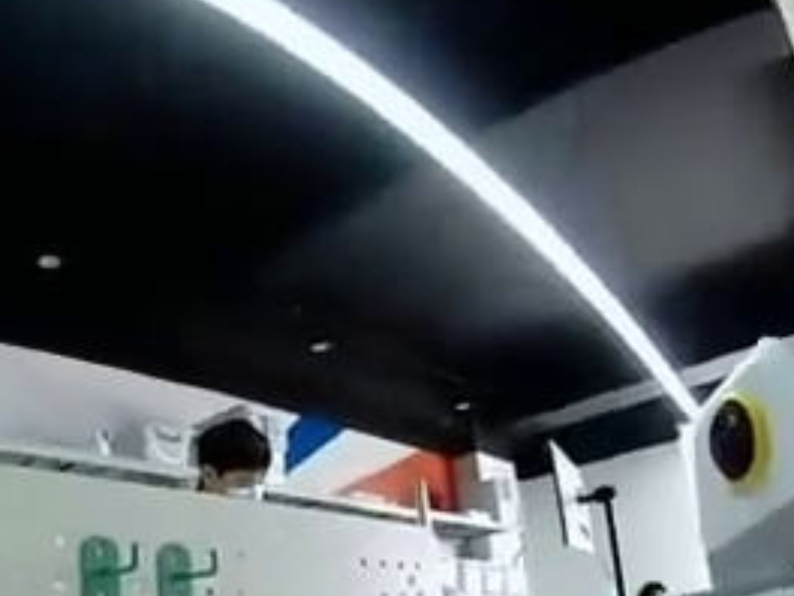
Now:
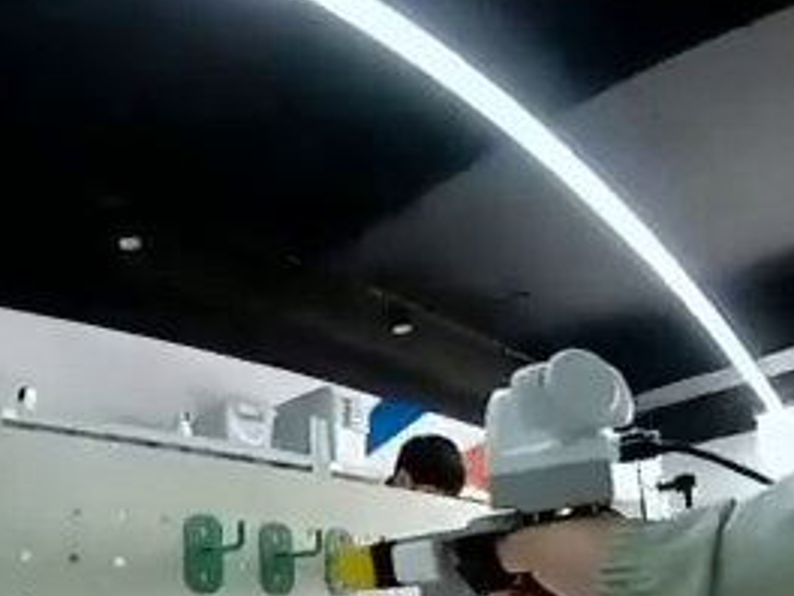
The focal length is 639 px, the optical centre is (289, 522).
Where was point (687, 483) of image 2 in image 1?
[606, 494]
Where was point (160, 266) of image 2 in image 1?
[81, 284]
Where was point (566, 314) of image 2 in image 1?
[484, 330]
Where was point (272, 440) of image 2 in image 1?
[189, 460]
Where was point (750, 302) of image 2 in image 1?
[672, 314]
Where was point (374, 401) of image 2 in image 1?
[292, 419]
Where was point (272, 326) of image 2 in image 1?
[191, 345]
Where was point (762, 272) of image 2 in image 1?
[685, 285]
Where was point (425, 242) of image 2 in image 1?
[345, 260]
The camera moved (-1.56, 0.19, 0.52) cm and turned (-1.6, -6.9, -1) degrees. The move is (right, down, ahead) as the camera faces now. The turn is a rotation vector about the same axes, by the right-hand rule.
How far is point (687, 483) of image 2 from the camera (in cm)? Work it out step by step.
Same point in image 1: (606, 494)
Lens distortion: too large to triangulate
Depth by eye ≈ 196.4 cm
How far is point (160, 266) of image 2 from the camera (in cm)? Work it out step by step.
Same point in image 1: (81, 284)
Lens distortion: too large to triangulate
Depth by eye ≈ 276.8 cm
